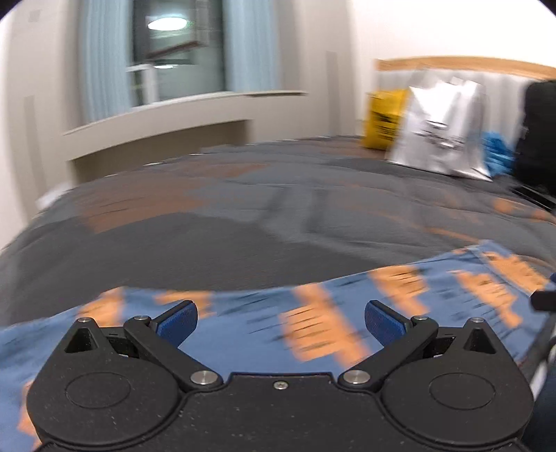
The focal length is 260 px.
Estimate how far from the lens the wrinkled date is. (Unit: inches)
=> Not in the image.
Does this frame include the bed?
=> Yes.
What's the depth of pixel x=335, y=318 in this frame? (Unit: inches)
=> 7.9
what depth is the silver bag at
(Unit: inches)
=> 22.9
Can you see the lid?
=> No.
